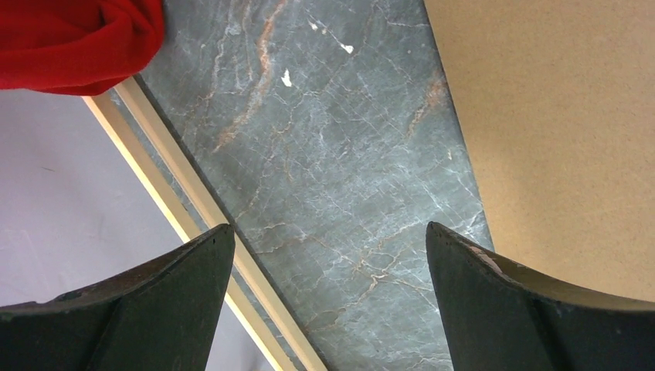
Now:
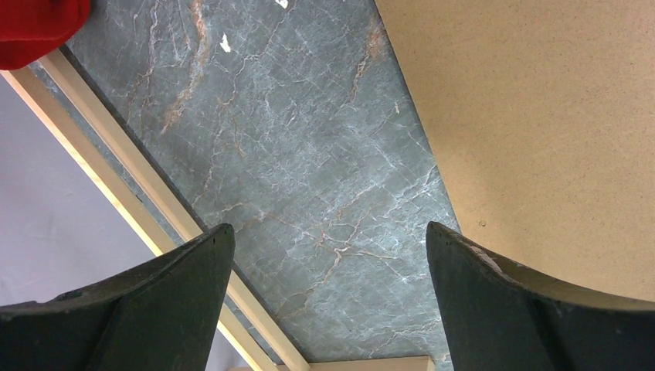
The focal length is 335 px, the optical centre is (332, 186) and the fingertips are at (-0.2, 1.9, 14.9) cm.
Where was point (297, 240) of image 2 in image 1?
[335, 263]
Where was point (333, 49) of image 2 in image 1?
[393, 95]
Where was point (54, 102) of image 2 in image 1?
[116, 113]
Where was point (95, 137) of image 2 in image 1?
[150, 147]
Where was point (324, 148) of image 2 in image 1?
[372, 183]
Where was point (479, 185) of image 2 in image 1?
[524, 234]
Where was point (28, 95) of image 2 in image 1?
[98, 109]
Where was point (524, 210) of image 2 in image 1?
[568, 263]
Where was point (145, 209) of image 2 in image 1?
[189, 217]
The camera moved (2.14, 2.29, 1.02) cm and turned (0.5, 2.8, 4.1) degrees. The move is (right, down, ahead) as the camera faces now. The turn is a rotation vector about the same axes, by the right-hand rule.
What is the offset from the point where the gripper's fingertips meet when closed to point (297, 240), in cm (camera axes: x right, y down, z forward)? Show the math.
Match in image 1: (335, 263)
Lens distortion: small
Corrected for the turn = (335, 263) rotated by (-0.5, -2.8, -4.1) degrees = (324, 266)
Disparity in x = 324 − 297 = 27 px
Pixels from centre = 324 − 332 = -8 px
Depth = (focal length × move right − pixels from centre × move ahead) ÷ disparity = (335 × 2.14 − (-8) × 1.02) ÷ 27 = (716.9 − (-8.16)) ÷ 27 = 725.06 ÷ 27 = 26.9 cm
Right of the camera = (x − centre x) × depth ÷ focal length = (297 − 332) × 26.9 ÷ 335 = -2.8 cm
Down from the camera = (y − centre y) × depth ÷ focal length = (240 − 186) × 26.9 ÷ 335 = 4.3 cm
Offset = (right, down, depth) − fingertips = (-2.8, 4.3, 26.9) − (-0.2, 1.9, 14.9) = (-2.6, 2.4, 12.0) cm
Would the fingertips close on that exact spot? no
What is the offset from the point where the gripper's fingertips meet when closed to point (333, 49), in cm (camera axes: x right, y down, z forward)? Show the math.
Match in image 1: (393, 95)
Lens distortion: small
Corrected for the turn = (393, 95) rotated by (-0.5, -2.8, -4.1) degrees = (370, 95)
Disparity in y = 95 − 49 = 46 px
Pixels from centre = 95 − 186 = -91 px
Depth = (focal length × move down − pixels from centre × move ahead) ÷ disparity = (335 × 2.29 − (-91) × 1.02) ÷ 46 = (767.15 − (-92.82)) ÷ 46 = 859.97 ÷ 46 = 18.7 cm
Right of the camera = (x − centre x) × depth ÷ focal length = (333 − 332) × 18.7 ÷ 335 = 0.1 cm
Down from the camera = (y − centre y) × depth ÷ focal length = (49 − 186) × 18.7 ÷ 335 = -7.6 cm
Offset = (right, down, depth) − fingertips = (0.1, -7.6, 18.7) − (-0.2, 1.9, 14.9) = (0.3, -9.5, 3.8) cm
Would the fingertips close on that exact spot? no
